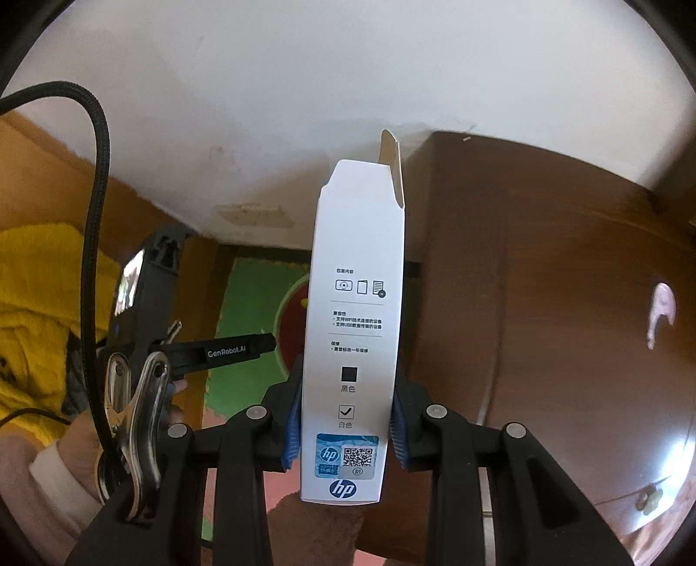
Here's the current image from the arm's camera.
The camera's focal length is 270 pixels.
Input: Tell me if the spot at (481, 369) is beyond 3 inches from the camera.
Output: Yes.
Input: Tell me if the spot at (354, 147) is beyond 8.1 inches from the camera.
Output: Yes.
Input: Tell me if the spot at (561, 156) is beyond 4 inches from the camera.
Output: Yes.
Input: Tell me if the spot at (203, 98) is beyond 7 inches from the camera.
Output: Yes.
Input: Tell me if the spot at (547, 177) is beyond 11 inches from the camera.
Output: No.
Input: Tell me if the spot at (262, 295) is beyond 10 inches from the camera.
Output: Yes.
